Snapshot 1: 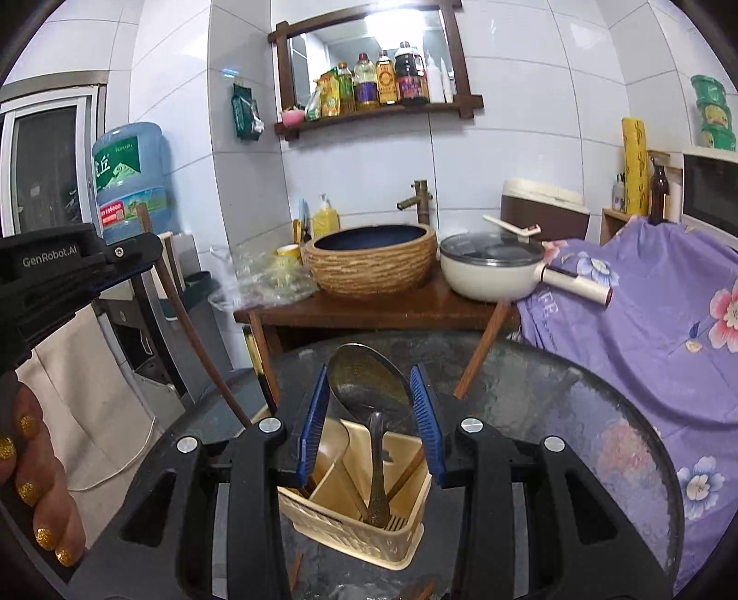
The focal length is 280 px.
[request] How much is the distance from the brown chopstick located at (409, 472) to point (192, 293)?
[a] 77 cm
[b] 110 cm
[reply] a
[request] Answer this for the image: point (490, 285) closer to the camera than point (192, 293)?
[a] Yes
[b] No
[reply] a
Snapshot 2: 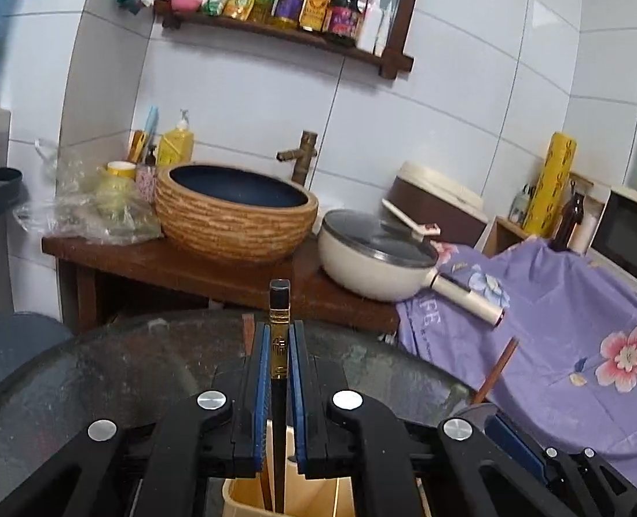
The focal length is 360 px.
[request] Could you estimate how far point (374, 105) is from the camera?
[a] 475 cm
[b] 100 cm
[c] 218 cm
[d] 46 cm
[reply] b
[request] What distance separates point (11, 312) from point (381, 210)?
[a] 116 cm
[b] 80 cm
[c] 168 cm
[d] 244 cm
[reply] a
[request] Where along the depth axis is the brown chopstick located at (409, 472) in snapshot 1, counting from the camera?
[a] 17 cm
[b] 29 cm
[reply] a
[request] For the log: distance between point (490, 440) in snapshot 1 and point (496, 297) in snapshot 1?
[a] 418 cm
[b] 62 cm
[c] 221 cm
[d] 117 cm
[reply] b
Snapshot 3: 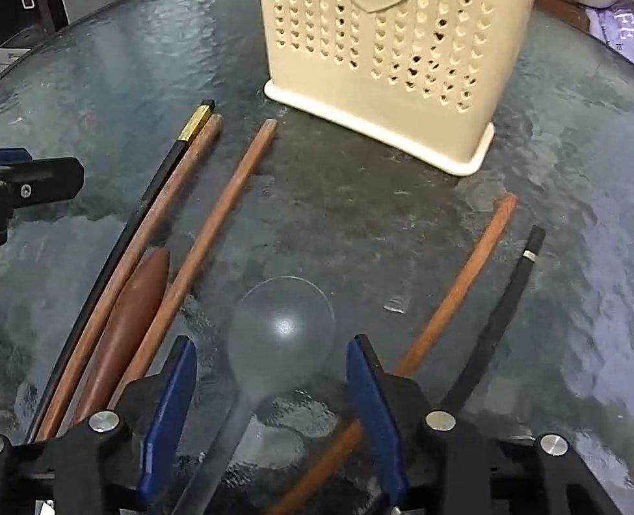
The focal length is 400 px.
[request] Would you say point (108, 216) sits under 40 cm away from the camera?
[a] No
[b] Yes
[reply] b
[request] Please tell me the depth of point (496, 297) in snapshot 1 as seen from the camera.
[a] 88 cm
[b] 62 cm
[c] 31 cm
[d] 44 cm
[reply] b
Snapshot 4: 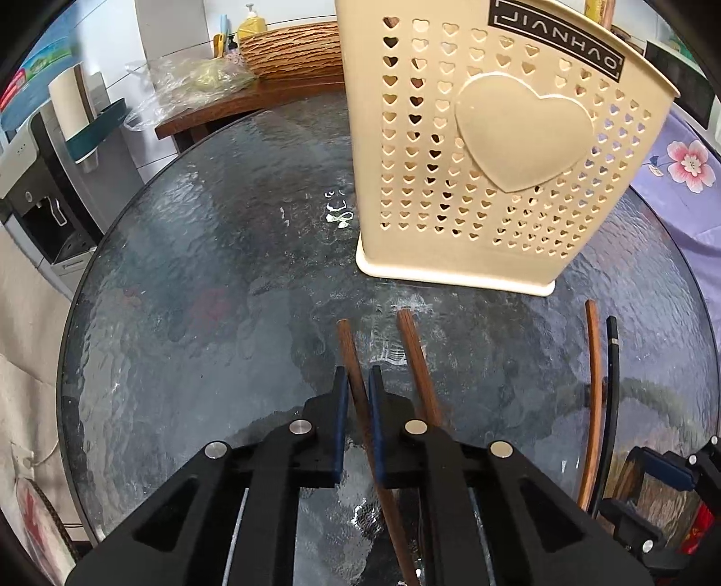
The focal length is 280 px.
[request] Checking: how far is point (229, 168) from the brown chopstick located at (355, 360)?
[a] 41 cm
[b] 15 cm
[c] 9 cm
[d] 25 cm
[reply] d
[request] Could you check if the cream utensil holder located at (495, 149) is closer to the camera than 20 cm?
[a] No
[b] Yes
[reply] b
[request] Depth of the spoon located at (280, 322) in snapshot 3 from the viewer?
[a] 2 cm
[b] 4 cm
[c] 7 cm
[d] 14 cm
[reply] d
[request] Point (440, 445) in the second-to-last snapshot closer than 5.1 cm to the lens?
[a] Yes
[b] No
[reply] b
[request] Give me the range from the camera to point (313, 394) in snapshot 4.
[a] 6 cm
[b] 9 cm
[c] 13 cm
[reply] c
